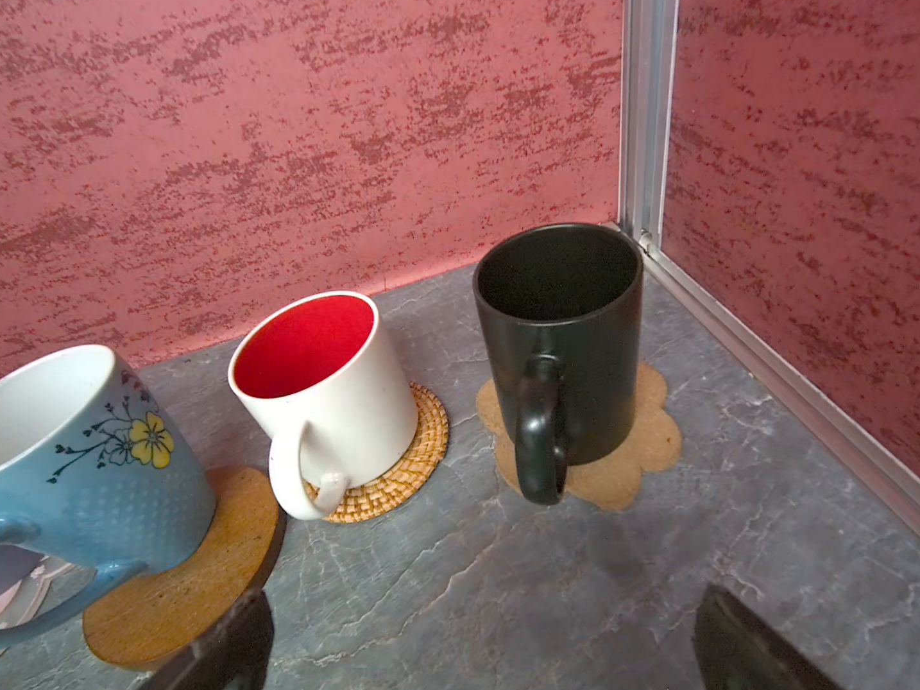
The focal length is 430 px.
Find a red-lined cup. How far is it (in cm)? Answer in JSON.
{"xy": [319, 353], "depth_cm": 27.7}
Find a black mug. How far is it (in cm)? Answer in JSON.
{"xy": [559, 280], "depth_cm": 24.8}
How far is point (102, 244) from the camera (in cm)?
37.9
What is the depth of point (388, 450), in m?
0.254
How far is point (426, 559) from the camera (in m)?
0.230
